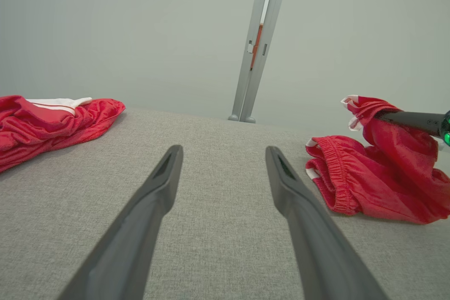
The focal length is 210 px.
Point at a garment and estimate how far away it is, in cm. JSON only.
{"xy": [386, 186], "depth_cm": 23.8}
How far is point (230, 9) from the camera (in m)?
0.609
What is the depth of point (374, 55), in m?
0.688
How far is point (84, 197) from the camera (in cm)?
22.2
